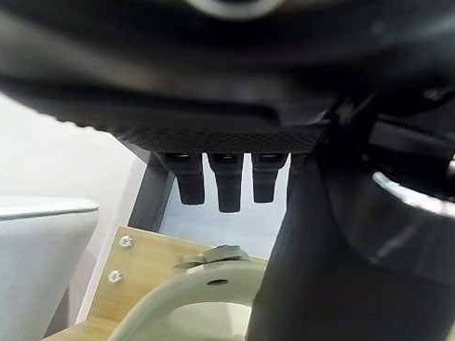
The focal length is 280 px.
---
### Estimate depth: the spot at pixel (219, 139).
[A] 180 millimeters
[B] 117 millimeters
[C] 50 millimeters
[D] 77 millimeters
D

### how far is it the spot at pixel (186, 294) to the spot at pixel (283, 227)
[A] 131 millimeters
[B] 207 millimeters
A

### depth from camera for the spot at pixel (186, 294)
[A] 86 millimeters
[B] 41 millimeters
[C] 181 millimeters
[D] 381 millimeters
C

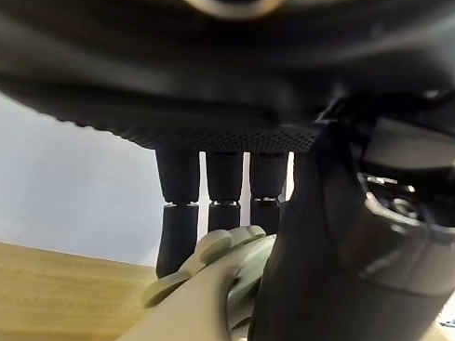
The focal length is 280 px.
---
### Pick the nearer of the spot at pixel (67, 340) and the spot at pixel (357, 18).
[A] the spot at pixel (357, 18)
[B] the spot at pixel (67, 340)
A

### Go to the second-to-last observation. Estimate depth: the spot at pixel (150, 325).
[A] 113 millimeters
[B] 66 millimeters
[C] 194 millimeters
C

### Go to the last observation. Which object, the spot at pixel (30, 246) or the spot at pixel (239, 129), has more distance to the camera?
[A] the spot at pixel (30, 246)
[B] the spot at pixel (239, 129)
A

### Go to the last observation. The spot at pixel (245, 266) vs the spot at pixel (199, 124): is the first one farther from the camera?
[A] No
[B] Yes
B

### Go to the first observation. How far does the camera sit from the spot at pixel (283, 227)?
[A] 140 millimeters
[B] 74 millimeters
B

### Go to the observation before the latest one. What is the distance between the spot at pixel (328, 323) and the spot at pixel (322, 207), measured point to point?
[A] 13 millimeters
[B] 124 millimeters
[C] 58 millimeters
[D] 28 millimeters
D

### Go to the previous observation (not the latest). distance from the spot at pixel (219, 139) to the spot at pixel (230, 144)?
5 millimeters

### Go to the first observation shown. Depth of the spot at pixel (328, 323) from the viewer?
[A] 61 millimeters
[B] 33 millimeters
A

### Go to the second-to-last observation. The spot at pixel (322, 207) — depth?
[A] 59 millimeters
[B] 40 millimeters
A

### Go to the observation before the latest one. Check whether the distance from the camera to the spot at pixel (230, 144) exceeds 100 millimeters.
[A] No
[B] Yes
A

